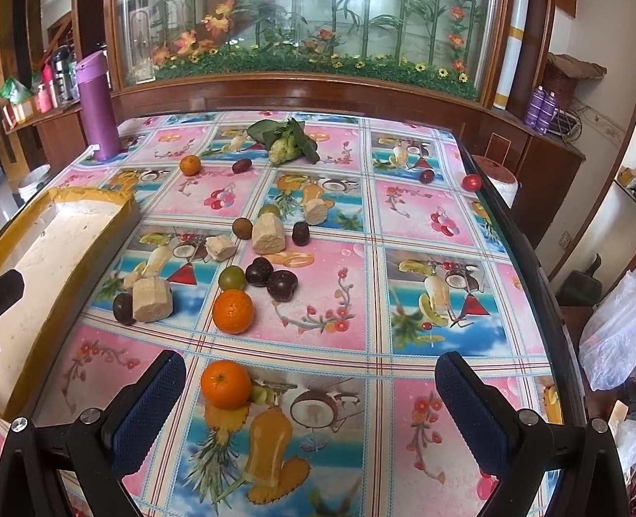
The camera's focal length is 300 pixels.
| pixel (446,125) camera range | 46.7 inches |
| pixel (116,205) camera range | 12.3 inches |
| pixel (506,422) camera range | 2.3 inches |
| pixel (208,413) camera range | 7.1 inches |
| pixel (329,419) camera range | 7.4 inches |
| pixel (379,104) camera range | 45.2 inches |
